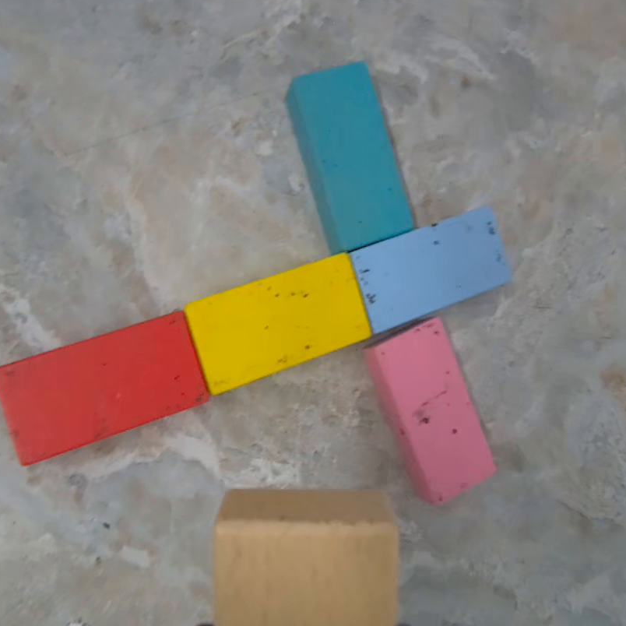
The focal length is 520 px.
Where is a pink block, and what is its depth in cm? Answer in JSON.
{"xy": [430, 409], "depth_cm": 19.3}
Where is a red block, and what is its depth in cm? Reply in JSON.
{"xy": [100, 385], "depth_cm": 16.6}
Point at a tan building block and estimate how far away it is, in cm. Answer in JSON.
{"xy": [306, 603], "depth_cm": 8.2}
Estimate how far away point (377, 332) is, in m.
0.189
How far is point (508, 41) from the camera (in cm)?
21.9
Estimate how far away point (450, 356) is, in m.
0.195
